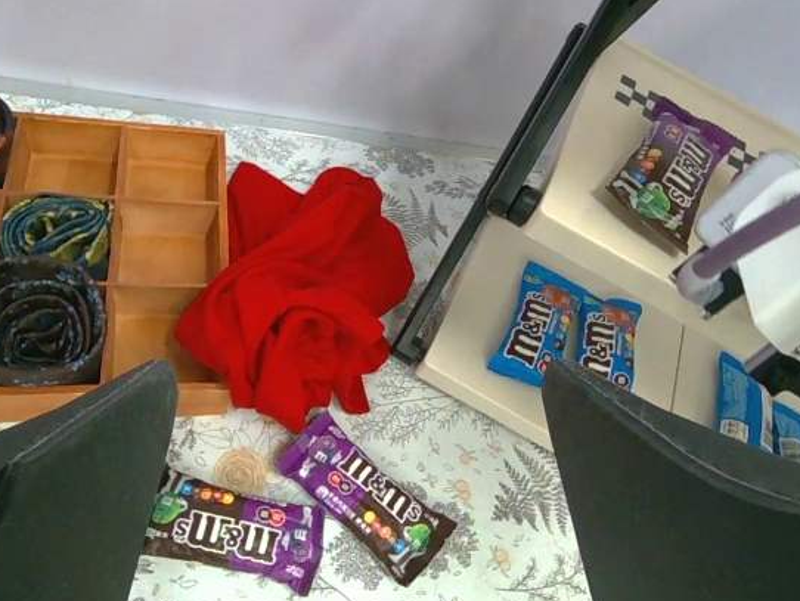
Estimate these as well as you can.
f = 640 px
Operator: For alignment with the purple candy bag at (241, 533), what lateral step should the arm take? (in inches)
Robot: 3.4 in left
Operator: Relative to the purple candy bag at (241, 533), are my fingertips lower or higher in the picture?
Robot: higher
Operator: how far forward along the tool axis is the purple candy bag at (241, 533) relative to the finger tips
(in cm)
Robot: ~6.7 cm
